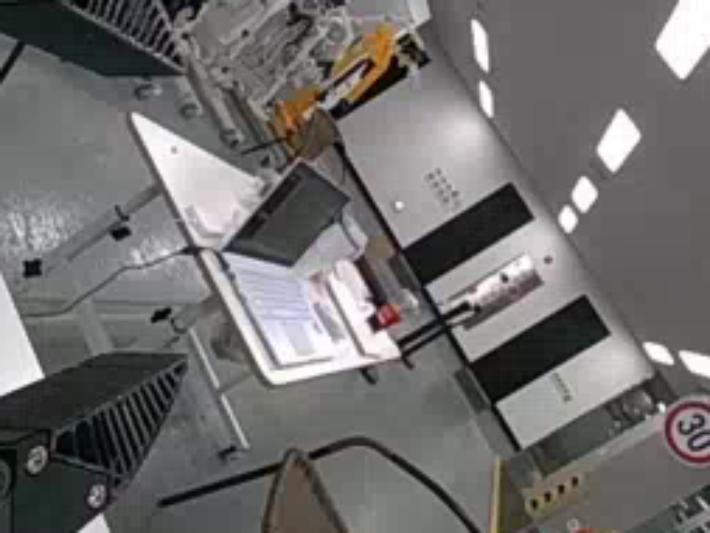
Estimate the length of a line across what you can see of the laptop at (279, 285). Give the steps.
Physical size ≈ 34.8 cm
Endpoints: (274, 357), (289, 169)
Size in the image = √((289 - 274)² + (357 - 169)²) = 189 px
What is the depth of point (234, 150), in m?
4.538
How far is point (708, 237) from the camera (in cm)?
463.2
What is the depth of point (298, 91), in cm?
666.6
